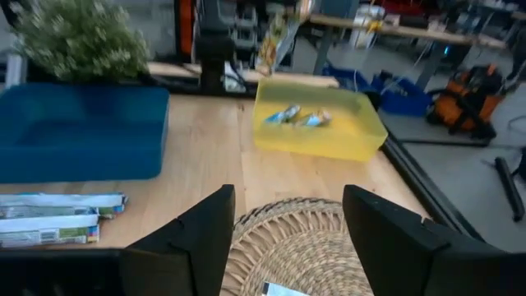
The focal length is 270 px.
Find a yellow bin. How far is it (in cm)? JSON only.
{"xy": [349, 139], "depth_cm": 48.2}
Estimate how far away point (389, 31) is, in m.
2.157
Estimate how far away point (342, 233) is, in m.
0.368
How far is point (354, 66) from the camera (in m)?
3.249
